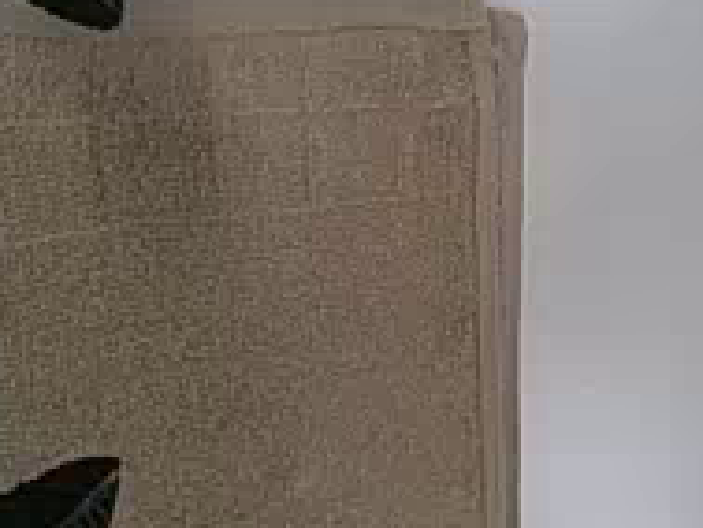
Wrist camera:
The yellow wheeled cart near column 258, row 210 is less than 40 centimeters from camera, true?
No yellow wheeled cart in view, so I can't say.

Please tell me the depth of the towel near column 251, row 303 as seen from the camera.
Roughly 26 centimeters.

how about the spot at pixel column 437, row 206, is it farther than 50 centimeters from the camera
no

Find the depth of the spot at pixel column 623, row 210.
Roughly 30 centimeters.

